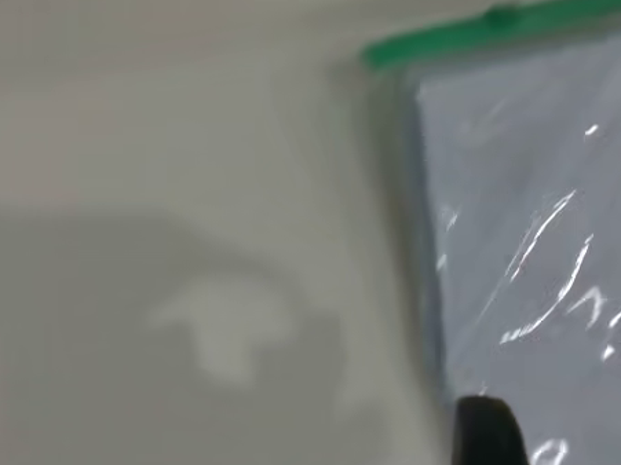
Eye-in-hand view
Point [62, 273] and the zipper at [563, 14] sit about 215mm from each other.
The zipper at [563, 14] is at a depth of 338mm.
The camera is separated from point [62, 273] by 285mm.
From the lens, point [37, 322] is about 282mm away.
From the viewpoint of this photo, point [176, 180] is 298mm away.
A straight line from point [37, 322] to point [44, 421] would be 32mm long.
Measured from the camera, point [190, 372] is 292mm away.
